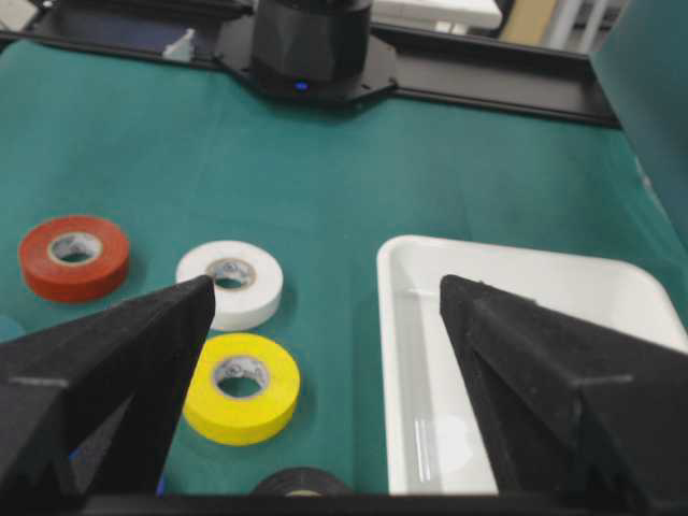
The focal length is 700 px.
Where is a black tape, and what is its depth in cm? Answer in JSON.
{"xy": [295, 481], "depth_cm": 38.3}
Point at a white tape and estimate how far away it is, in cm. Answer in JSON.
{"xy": [244, 273], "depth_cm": 50.7}
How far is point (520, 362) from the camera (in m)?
0.106
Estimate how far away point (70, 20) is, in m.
0.776
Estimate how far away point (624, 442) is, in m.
0.078
